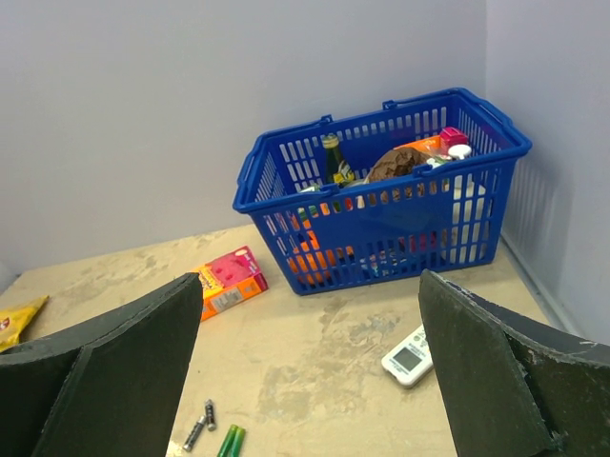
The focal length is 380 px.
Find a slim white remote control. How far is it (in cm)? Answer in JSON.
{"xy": [407, 361], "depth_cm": 46.9}
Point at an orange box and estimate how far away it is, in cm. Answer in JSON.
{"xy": [232, 278], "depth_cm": 66.0}
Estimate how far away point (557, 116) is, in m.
0.478
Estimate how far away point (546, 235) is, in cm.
56.4
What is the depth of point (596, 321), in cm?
46.3
